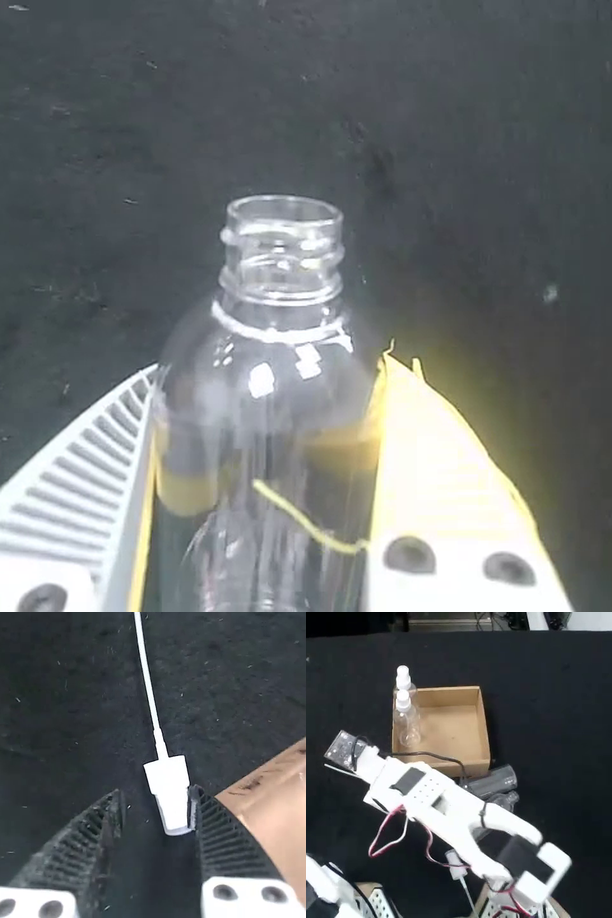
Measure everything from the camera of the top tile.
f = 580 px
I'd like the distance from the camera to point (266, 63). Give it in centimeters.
23.3
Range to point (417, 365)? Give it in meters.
0.221
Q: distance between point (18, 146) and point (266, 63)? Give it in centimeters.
10.2
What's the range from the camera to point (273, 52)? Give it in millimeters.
235
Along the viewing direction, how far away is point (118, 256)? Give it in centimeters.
19.2
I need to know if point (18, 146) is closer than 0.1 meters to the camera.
No.
